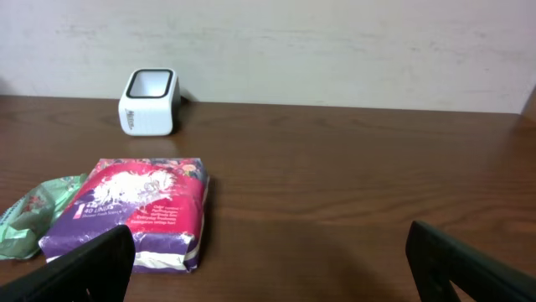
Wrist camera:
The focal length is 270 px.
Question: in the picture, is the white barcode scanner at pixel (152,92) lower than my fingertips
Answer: No.

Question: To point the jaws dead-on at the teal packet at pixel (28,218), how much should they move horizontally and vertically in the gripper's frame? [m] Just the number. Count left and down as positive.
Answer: (+0.224, +0.093)

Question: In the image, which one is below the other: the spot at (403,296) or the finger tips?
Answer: The spot at (403,296).

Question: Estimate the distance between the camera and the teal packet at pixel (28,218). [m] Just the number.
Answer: 0.254

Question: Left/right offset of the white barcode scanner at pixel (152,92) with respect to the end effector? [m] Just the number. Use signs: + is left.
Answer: +0.200

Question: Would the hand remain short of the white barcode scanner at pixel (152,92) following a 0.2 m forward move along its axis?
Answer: Yes.

